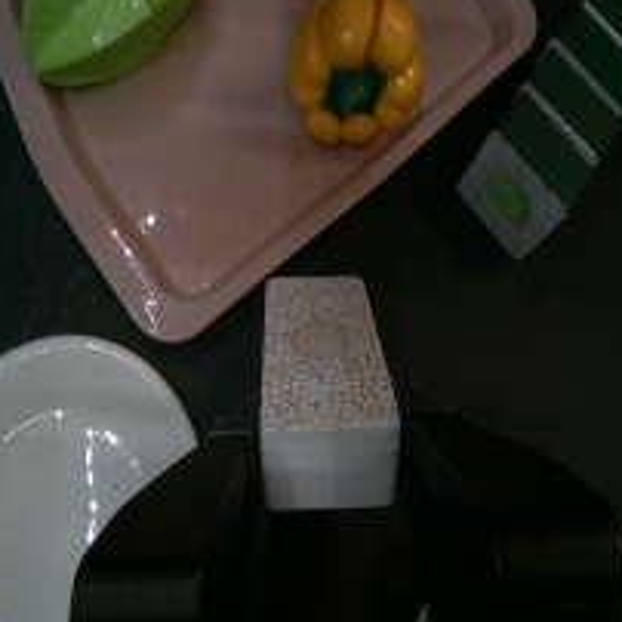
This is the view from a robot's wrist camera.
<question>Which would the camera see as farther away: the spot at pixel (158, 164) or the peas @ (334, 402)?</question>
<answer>No peas in view, so I can't say.</answer>
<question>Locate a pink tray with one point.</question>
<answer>(214, 201)</answer>
